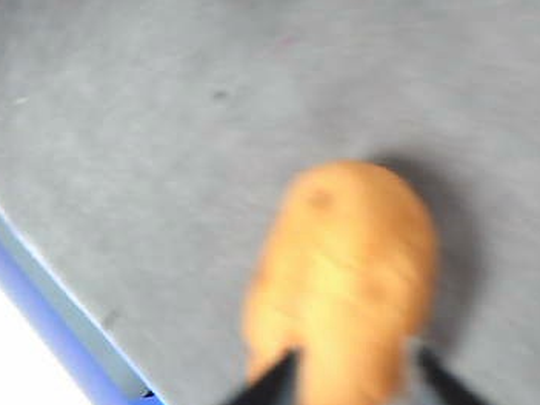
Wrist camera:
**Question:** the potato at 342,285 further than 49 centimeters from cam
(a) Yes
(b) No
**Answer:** b

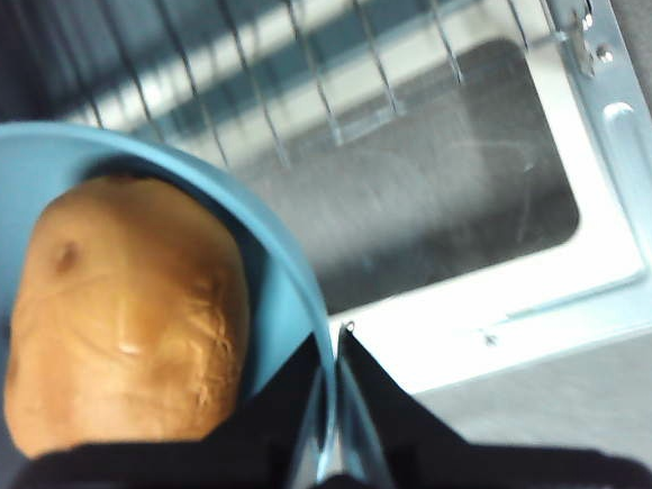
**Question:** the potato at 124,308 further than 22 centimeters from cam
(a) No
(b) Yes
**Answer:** a

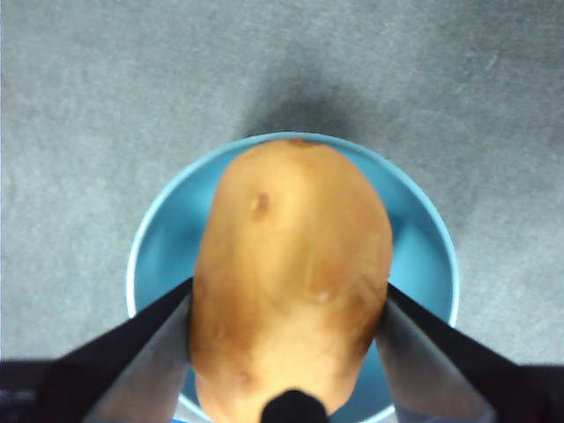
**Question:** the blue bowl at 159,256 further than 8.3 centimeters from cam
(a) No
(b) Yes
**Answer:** b

